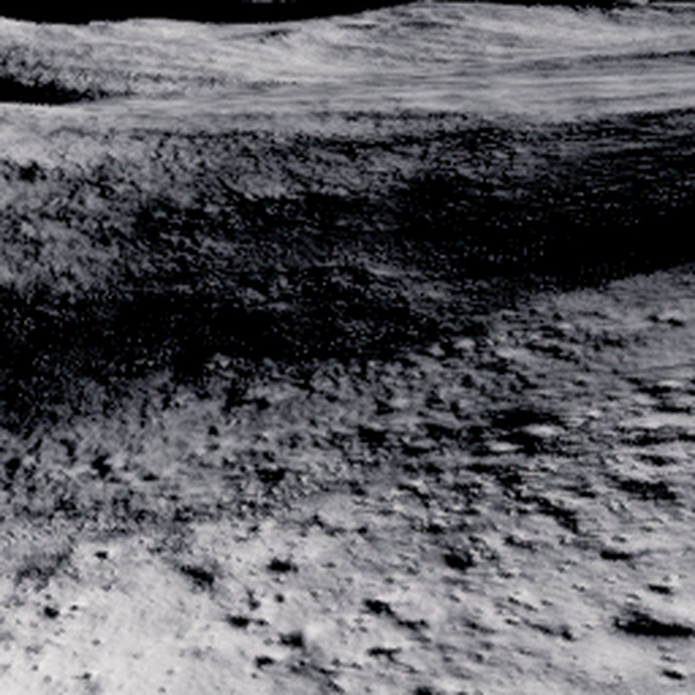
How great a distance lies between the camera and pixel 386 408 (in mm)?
33328

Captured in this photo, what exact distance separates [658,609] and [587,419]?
1188 centimetres

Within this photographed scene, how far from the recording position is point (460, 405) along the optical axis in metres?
31.2

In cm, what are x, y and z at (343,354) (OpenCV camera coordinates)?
(5, 21, 4162)

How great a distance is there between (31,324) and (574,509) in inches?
1709

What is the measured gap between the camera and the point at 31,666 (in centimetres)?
1941

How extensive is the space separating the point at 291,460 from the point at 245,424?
5.93 m

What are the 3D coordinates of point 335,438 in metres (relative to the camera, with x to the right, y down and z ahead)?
(-0.22, 3.12, 31.70)

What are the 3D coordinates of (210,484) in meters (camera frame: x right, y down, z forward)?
(-4.27, 4.41, 30.65)

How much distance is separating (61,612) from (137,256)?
43.7m

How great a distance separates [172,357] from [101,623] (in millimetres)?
26756

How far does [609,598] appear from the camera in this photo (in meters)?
15.3

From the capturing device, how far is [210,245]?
63.2m

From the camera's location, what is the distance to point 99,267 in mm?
62626

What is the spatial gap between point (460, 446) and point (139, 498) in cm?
1116

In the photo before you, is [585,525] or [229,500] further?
[229,500]

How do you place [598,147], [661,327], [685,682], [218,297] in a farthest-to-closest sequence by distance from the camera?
[598,147] → [218,297] → [661,327] → [685,682]

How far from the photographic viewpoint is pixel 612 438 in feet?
77.8

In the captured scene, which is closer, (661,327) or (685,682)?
(685,682)

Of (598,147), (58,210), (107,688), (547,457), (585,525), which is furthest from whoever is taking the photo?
(58,210)

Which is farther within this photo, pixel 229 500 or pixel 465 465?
pixel 229 500

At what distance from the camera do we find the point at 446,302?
147 ft

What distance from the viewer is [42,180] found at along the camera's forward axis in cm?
8347
